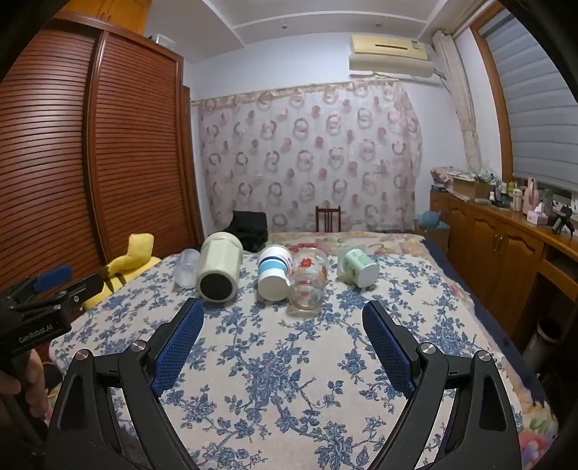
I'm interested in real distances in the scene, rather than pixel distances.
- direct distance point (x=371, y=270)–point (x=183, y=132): 1.4 m
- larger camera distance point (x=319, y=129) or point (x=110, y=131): point (x=319, y=129)
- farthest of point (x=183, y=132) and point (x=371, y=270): point (x=183, y=132)
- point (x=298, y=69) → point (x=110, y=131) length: 1.9 m
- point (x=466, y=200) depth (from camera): 1.2 m
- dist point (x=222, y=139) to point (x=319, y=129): 1.0 m
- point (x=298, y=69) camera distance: 1.8 m
